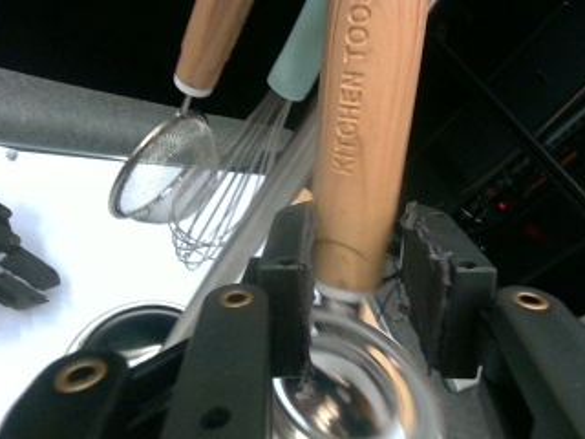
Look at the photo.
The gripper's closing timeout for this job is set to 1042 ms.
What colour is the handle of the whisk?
Mint green

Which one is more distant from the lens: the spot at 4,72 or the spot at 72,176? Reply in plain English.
The spot at 4,72 is the more distant one.

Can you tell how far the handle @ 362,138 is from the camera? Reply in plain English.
About 0.09 m.

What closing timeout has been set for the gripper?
The gripper's closing timeout is set to 1042 ms.

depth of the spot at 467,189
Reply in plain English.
Close to 1.43 m.

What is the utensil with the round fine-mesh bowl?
A strainer

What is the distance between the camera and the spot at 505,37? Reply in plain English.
It's 1.26 m away.

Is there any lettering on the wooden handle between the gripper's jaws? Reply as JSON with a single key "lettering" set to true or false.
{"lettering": true}

